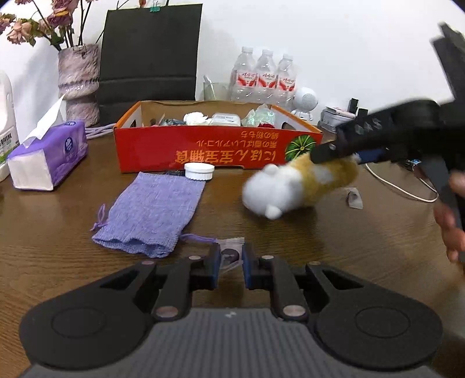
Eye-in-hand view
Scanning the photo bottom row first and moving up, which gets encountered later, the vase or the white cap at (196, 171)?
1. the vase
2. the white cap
1
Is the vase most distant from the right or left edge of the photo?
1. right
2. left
1
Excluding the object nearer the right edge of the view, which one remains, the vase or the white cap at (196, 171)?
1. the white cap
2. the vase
2
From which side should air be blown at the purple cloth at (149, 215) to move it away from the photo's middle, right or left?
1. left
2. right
2
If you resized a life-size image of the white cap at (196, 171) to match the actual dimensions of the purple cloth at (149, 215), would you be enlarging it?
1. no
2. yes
2
